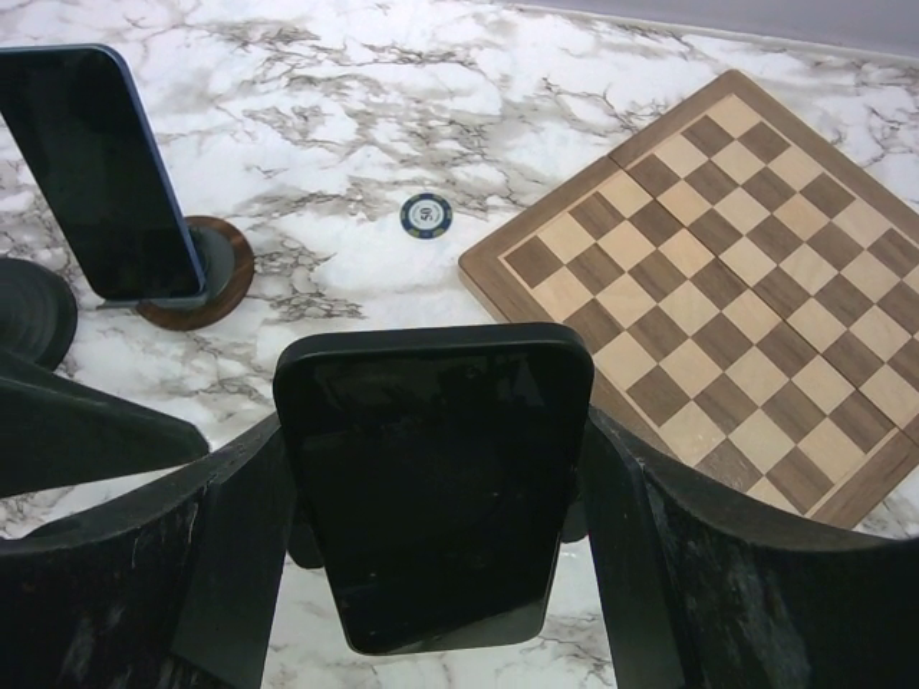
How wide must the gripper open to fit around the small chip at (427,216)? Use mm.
~40 mm
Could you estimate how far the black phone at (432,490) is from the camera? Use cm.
~14.3 cm
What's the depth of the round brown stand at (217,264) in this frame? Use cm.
~41.0 cm
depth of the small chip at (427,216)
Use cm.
~43.3 cm
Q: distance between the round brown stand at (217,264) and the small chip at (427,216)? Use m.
~0.159 m
